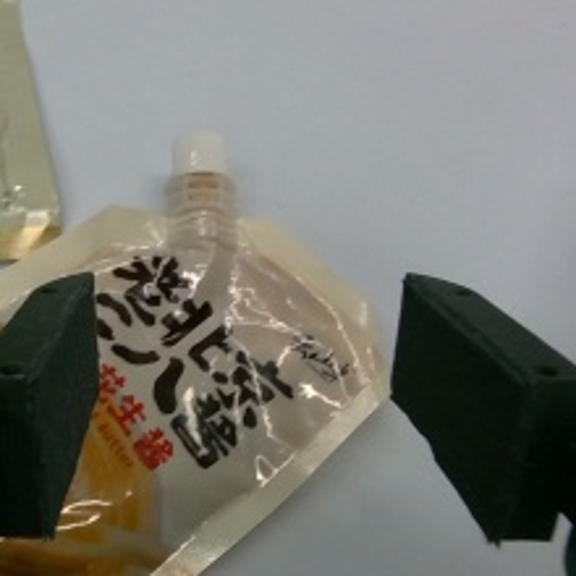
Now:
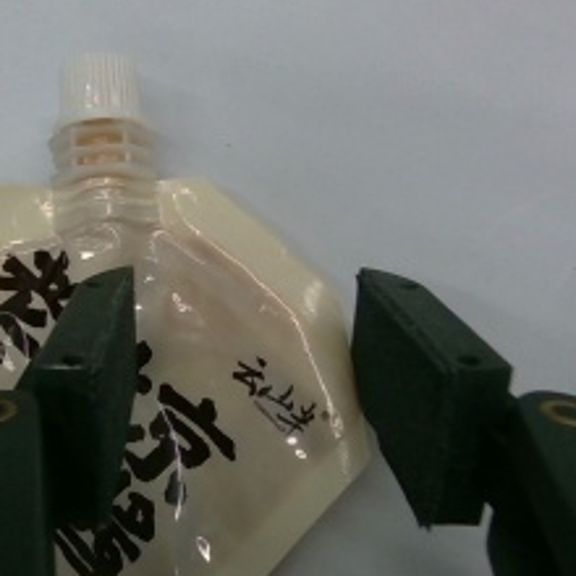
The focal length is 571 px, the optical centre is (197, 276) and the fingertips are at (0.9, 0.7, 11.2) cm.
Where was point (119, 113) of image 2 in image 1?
[216, 170]
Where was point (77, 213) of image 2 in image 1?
[184, 233]
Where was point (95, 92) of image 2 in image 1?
[198, 156]
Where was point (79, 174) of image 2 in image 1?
[189, 206]
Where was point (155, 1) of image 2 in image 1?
[230, 101]
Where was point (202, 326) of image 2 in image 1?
[268, 315]
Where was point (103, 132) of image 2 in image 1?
[206, 181]
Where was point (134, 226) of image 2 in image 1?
[223, 245]
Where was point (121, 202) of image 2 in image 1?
[216, 228]
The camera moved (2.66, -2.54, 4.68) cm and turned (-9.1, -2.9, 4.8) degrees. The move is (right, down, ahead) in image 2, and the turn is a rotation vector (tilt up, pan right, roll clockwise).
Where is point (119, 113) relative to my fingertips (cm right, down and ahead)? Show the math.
Same point in image 1: (216, 170)
Lens distortion: small
Corrected for the turn = (216, 170) rotated by (9.1, 2.9, -4.8) degrees = (233, 70)
Shift in x = 233 - 119 = 114 px
Pixels from centre = 233 - 197 = 36 px
Depth = (focal length * move right - pixels from centre * move ahead) / shift = (571 * 2.66 - 36 * 4.68) / 114 = (1518.86 - 168.48) / 114 = 1350.38 / 114 = 11.8 cm
Right of the camera = (x - centre x) * depth / focal length = (119 - 197) * 11.8 / 571 = -1.6 cm
Down from the camera = (y - centre y) * depth / focal length = (113 - 276) * 11.8 / 571 = -3.4 cm
From the fingertips = (right, down, depth) - fingertips = (-1.6, -3.4, 11.8) - (0.9, 0.7, 11.2) = (-2.5, -4.1, 0.6) cm
Is that point where the fingertips would close? no
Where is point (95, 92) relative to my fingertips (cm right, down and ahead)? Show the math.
Same point in image 1: (198, 156)
Lens distortion: small
Corrected for the turn = (198, 156) rotated by (9.1, 2.9, -4.8) degrees = (213, 56)
Shift in x = 213 - 95 = 118 px
Pixels from centre = 213 - 197 = 16 px
Depth = (focal length * move right - pixels from centre * move ahead) / shift = (571 * 2.66 - 16 * 4.68) / 118 = (1518.86 - 74.88) / 118 = 1443.98 / 118 = 12.2 cm
Right of the camera = (x - centre x) * depth / focal length = (95 - 197) * 12.2 / 571 = -2.2 cm
Down from the camera = (y - centre y) * depth / focal length = (92 - 276) * 12.2 / 571 = -3.9 cm
From the fingertips = (right, down, depth) - fingertips = (-2.2, -3.9, 12.2) - (0.9, 0.7, 11.2) = (-3.1, -4.6, 1.0) cm
Is that point where the fingertips would close? no
